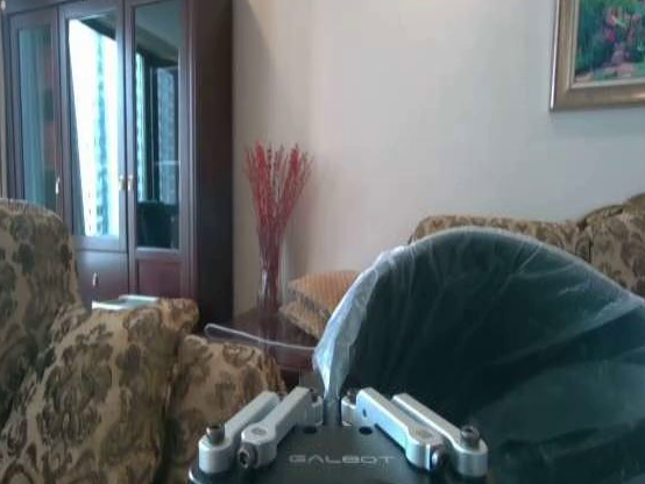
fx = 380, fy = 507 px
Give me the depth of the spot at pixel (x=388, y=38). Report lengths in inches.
86.2 in.
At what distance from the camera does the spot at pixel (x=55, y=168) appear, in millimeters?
2434 mm.
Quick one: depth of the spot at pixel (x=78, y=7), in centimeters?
233.3 cm.
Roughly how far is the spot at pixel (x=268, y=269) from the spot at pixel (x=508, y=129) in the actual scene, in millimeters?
1412 mm.
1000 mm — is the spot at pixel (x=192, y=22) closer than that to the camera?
Nope.
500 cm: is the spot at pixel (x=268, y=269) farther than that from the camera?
Nope.
